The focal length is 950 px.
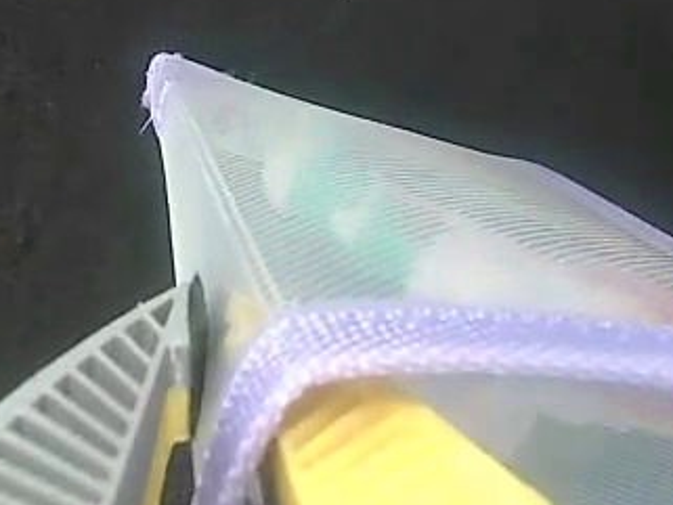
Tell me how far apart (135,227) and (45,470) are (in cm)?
20.2

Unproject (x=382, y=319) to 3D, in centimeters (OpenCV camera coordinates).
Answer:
(0.5, 0.7, 10.8)

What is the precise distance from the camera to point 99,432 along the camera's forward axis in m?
0.102

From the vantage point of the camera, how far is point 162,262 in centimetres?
29.6

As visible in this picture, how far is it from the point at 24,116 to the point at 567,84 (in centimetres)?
17.6

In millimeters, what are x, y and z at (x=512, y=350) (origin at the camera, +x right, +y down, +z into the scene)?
(20, 11, 113)

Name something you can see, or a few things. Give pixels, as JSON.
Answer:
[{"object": "pouch", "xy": [504, 275]}]

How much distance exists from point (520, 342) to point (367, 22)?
8.11 inches

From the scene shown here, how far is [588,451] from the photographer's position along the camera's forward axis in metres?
0.142

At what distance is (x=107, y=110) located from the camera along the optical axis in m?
0.287

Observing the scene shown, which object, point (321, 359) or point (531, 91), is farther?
point (531, 91)

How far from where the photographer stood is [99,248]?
29.1cm

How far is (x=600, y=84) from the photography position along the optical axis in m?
0.320

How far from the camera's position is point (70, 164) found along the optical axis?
286 mm

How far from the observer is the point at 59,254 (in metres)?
0.289

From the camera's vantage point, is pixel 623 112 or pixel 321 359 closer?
pixel 321 359

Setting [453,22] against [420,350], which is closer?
[420,350]
